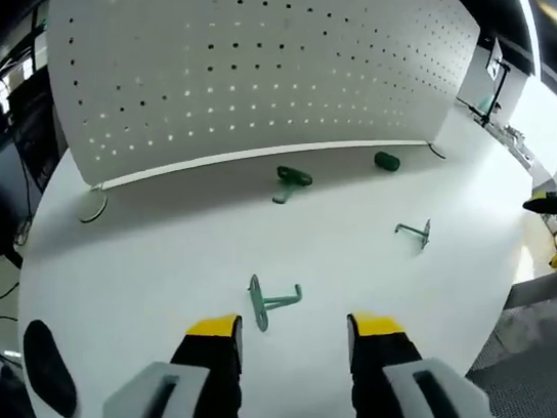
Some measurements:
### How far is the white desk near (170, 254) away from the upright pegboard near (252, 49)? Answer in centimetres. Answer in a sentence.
The distance from the white desk near (170, 254) to the upright pegboard near (252, 49) is 22.4 centimetres.

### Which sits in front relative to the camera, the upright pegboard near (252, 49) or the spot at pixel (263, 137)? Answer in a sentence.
Out of the upright pegboard near (252, 49) and the spot at pixel (263, 137), closest to the camera is the upright pegboard near (252, 49).

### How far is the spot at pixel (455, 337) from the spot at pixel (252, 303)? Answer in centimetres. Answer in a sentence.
The segment joining the spot at pixel (455, 337) and the spot at pixel (252, 303) has a length of 21.6 centimetres.

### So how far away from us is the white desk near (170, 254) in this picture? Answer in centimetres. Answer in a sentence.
The white desk near (170, 254) has a depth from the camera of 18.5 centimetres.

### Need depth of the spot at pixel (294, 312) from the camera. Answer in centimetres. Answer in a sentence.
As far as I can tell, the spot at pixel (294, 312) is 16.3 centimetres from the camera.

